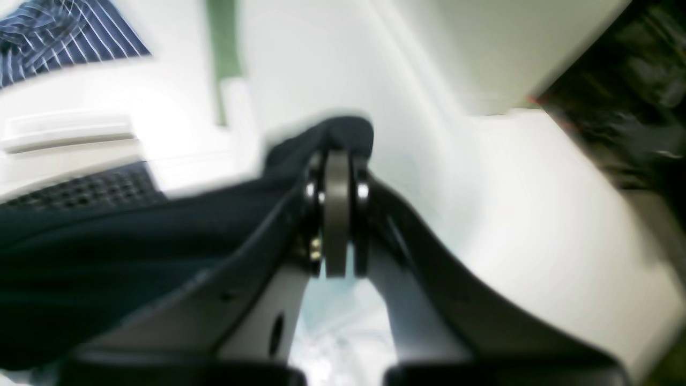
**Question:** Looking at this photo, what's the depth of the spot at pixel x=594, y=201? Tell me briefly.
**Answer:** 73.6 cm from the camera.

**Question:** What distance is the spot at pixel x=33, y=196 from the camera at? Tell me briefly.
**Answer:** Maybe 47.9 cm.

**Question:** What distance separates the spot at pixel x=80, y=64 from the camera? Tell me briefly.
**Answer:** Somewhere near 60.5 cm.

**Question:** Tell me the distance from the viewpoint to the spot at pixel x=665, y=307. Tell me briefly.
**Answer:** The camera is 66.4 cm from the spot at pixel x=665, y=307.

**Question:** Any idea how far the spot at pixel x=594, y=201 is from the spot at pixel x=547, y=299? Tell me briefly.
**Answer:** Just about 31.6 cm.

**Question:** Which one is closer up, the spot at pixel x=547, y=299 or the spot at pixel x=567, y=210? Tell me briefly.
**Answer:** The spot at pixel x=547, y=299.

**Question:** Could you tell me how far apart the spot at pixel x=665, y=307 and the spot at pixel x=567, y=210 really are? Tell me briefly.
**Answer:** Around 30.5 cm, point to point.

**Question:** How far back from the lens is the spot at pixel x=606, y=313? Tell me briefly.
**Answer:** It's roughly 62.6 cm from the lens.

